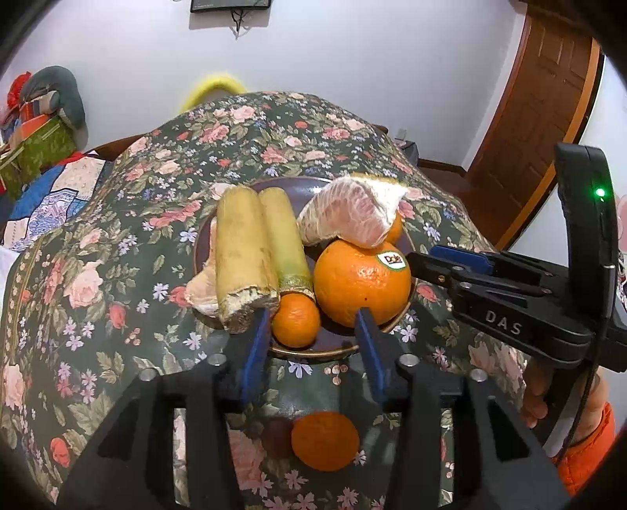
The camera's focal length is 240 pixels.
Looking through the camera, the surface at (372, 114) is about 139 cm away.
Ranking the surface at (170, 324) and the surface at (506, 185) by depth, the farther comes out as the surface at (506, 185).
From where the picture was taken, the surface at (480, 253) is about 16 cm away.
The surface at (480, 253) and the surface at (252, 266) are 17 cm apart.
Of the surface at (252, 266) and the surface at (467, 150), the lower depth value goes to the surface at (252, 266).
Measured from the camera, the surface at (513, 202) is 143 cm away.
